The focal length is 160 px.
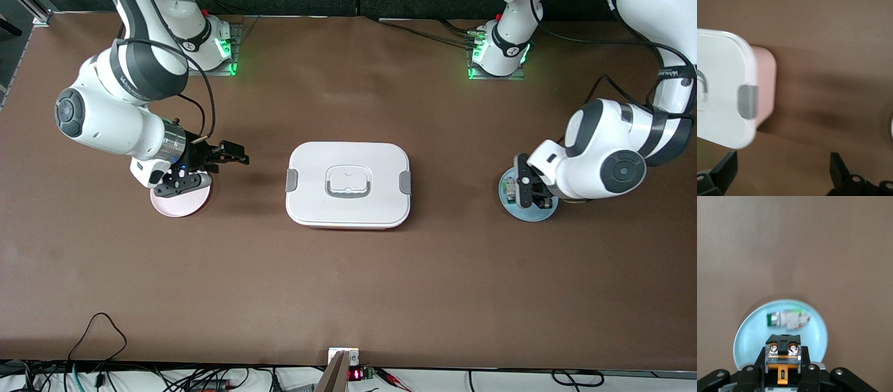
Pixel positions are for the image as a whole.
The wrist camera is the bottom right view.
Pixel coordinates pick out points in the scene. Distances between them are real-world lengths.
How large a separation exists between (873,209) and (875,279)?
152 millimetres

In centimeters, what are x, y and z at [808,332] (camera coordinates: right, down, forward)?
(2.9, 8.1, 33.2)

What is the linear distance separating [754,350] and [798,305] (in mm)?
123

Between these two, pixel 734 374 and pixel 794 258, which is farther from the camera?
pixel 794 258

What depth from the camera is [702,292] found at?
0.270m

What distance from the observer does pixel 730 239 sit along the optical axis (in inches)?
10.62

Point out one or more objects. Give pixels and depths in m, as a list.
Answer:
- orange switch (783,357): 0.130 m
- blue plate (748,334): 0.298 m
- small white-and-green component (787,319): 0.283 m

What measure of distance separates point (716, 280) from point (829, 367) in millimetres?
304

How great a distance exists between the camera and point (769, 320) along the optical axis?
28.3cm

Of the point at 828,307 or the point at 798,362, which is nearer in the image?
the point at 798,362

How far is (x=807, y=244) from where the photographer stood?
30.9 centimetres

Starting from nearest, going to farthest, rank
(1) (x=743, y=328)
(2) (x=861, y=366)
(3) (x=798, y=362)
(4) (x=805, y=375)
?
(4) (x=805, y=375) → (3) (x=798, y=362) → (1) (x=743, y=328) → (2) (x=861, y=366)

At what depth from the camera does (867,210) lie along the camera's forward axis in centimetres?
33.4

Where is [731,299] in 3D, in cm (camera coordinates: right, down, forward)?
(-11.4, 1.0, 28.4)

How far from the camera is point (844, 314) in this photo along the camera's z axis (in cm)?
35.6

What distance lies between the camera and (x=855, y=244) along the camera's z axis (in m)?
0.338

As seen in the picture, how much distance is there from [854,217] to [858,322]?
0.231m

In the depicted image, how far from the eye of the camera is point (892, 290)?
0.385 metres
